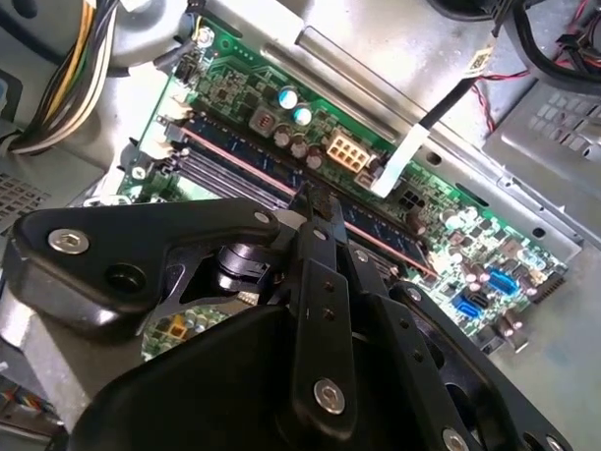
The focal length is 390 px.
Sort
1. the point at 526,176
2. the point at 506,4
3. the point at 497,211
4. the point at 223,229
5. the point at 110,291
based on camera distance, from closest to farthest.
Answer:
the point at 110,291, the point at 223,229, the point at 506,4, the point at 526,176, the point at 497,211

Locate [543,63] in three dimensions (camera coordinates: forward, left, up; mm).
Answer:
(138, -88, 58)

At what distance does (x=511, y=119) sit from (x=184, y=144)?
16.1cm

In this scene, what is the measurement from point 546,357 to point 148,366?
0.236 metres

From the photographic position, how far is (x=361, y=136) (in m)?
0.188

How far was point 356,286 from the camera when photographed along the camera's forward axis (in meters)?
0.109

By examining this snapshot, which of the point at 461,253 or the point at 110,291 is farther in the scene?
the point at 461,253

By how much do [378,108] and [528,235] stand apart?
119mm

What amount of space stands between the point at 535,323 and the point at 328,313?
0.686ft

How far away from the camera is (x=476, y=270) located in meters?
0.223

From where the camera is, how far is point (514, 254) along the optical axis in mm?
221

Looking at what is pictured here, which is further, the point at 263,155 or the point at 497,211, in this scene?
the point at 497,211

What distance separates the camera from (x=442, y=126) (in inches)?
7.95

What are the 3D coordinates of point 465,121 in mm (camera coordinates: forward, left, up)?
(202, -86, 55)

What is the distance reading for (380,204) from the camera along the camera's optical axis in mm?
205

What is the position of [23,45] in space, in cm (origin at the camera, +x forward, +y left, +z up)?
(17.4, 12.5, 8.1)

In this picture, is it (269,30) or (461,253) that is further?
(461,253)

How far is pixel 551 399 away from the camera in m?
0.208

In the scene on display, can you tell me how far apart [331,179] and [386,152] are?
0.030 meters

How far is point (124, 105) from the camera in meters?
0.188

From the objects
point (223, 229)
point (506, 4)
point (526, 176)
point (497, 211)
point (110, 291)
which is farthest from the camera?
point (497, 211)

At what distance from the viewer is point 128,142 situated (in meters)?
0.197
